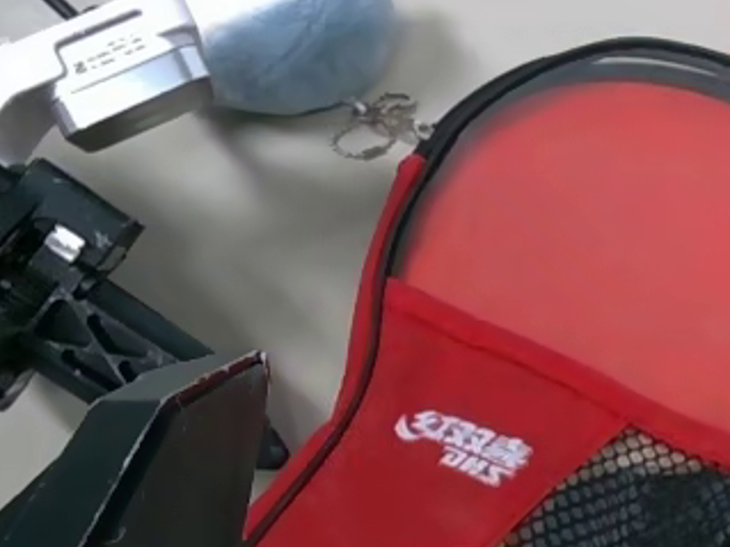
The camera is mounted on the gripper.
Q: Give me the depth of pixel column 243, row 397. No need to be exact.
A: 98 millimetres, roughly.
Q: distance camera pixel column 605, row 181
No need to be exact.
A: I'd estimate 294 millimetres.
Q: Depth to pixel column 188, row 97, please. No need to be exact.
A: It's roughly 238 millimetres from the lens.
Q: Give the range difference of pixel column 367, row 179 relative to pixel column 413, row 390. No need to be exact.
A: Pixel column 367, row 179 is farther by 68 millimetres.
